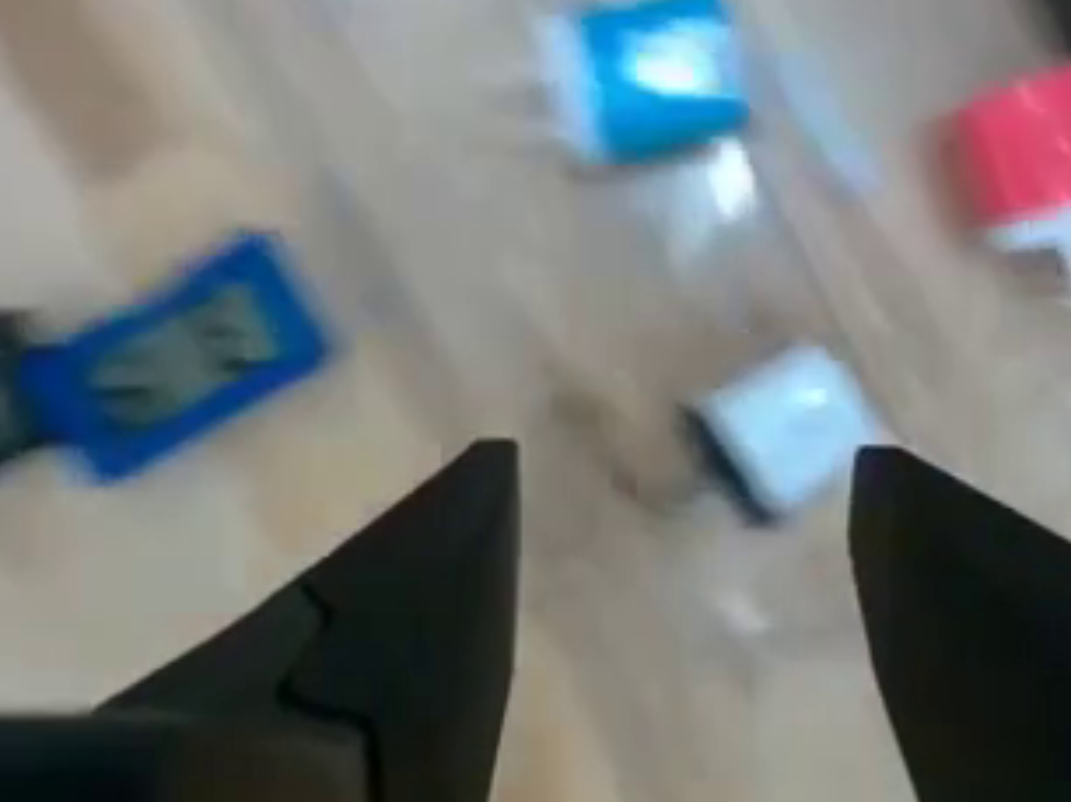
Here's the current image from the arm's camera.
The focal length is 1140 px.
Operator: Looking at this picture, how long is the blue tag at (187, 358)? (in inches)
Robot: Approximately 2.5 in.
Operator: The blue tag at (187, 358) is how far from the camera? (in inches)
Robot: Roughly 10.2 in from the viewpoint.
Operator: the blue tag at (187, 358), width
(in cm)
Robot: Maybe 3.4 cm.
